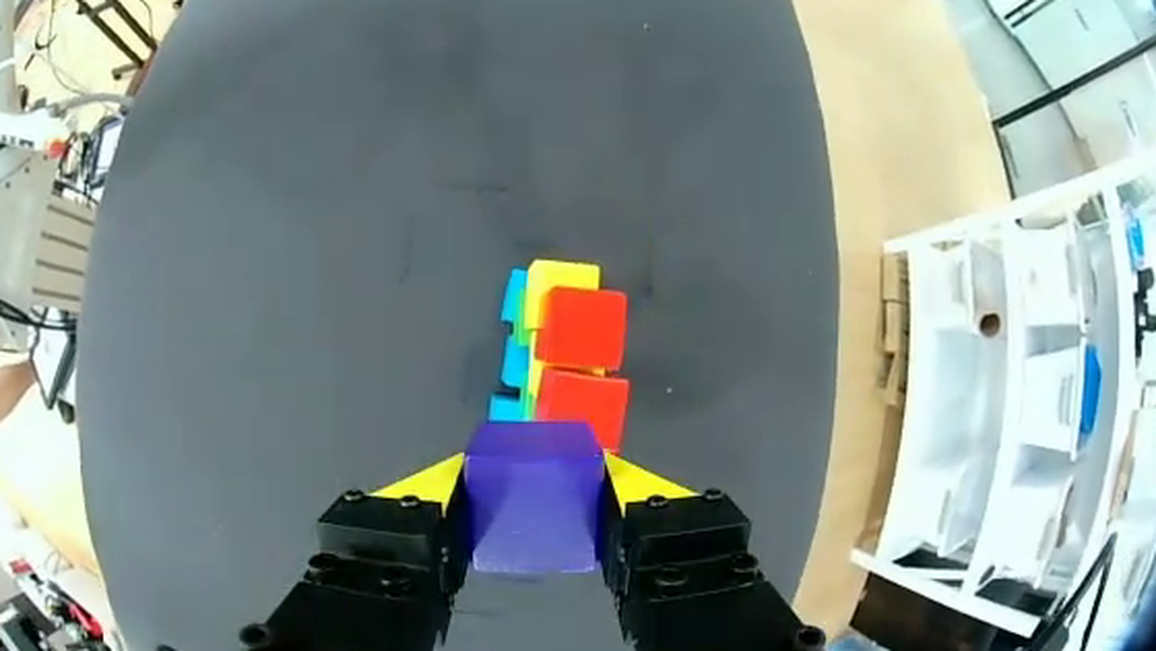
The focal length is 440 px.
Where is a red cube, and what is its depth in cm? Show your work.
Position in the image: (585, 321)
Endpoints: (541, 325), (623, 331)
Size in the image = sqrt((623 - 541)^2 + (331 - 325)^2) = 82 px
True size: about 3.2 cm
Depth = focal length * true size / size in the image = 440 * 3.2 / 82 = 17.2 cm
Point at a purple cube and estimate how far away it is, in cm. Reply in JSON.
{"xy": [533, 476], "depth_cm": 8.3}
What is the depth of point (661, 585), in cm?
6.2
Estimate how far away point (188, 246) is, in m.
0.246
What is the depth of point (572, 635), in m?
0.258
